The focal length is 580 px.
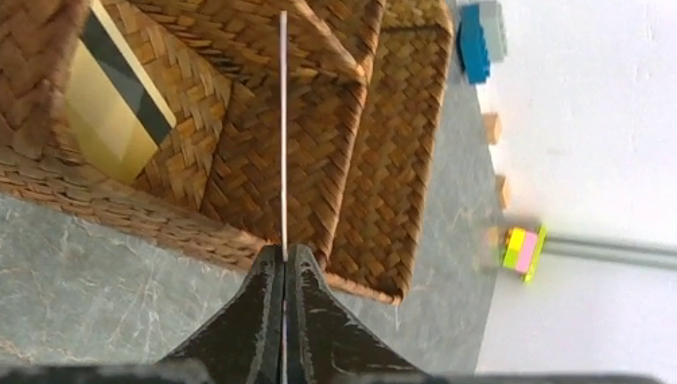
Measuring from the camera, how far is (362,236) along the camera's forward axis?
36.9cm

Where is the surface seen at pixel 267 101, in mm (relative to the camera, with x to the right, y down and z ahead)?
(-37, -46, 297)

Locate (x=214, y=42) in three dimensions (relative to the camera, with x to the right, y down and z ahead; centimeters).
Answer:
(-5.8, -6.9, 26.6)

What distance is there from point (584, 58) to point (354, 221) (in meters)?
0.44

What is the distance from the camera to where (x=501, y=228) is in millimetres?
924

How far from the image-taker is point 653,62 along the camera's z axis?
0.65 meters

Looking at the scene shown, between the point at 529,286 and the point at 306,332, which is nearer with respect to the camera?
the point at 306,332

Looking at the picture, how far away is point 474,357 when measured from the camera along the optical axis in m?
0.84

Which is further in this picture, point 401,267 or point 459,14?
point 459,14

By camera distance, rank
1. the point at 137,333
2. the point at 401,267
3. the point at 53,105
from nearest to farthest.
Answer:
the point at 53,105 → the point at 137,333 → the point at 401,267

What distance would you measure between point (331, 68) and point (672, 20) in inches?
19.20

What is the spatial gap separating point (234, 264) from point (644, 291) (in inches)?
31.74

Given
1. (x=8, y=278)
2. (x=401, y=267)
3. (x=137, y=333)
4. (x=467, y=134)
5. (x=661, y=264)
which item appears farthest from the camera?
(x=661, y=264)

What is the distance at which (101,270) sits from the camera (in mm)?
241

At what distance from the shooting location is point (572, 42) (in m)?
0.67

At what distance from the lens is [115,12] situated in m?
0.23

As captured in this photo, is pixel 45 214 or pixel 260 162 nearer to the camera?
pixel 45 214

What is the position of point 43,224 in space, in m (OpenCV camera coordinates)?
(-0.113, 0.012, 0.214)

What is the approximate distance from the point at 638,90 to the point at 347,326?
0.70 meters

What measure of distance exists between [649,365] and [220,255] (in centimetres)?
78.1

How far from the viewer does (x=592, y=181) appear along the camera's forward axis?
838mm

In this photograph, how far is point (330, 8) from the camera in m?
0.30

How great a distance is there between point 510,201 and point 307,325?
892mm
